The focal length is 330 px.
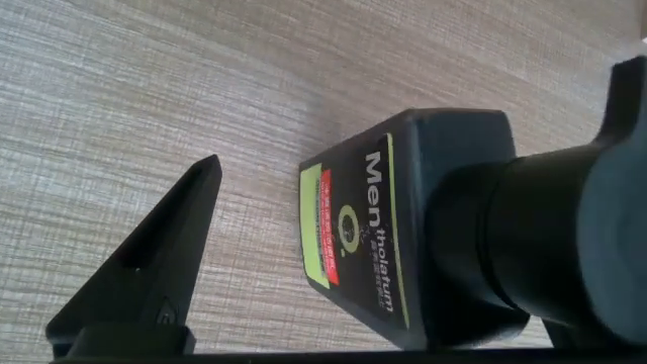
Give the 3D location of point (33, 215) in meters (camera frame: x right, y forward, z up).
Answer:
(-0.119, 0.134, -0.015)

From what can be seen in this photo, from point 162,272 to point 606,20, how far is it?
0.341m

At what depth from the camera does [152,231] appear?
85 millimetres

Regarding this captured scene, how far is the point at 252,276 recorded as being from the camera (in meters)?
0.162

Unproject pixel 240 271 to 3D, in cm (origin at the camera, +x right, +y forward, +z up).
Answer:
(-4.1, 16.0, -4.5)

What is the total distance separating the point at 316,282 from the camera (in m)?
0.153

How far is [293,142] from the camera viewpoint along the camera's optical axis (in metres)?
0.172

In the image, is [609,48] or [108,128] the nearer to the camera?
[108,128]

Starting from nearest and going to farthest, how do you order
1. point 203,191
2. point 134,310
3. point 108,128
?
1. point 134,310
2. point 203,191
3. point 108,128

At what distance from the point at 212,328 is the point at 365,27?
0.579 ft

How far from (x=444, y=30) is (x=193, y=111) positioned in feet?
0.511

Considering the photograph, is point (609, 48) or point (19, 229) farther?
point (609, 48)

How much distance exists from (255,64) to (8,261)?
134 millimetres

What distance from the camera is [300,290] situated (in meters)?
0.170

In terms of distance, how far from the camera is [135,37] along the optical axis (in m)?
0.149

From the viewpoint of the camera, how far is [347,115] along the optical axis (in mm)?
183

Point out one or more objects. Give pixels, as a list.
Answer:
- black box (405,222)

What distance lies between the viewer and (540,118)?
0.765 ft
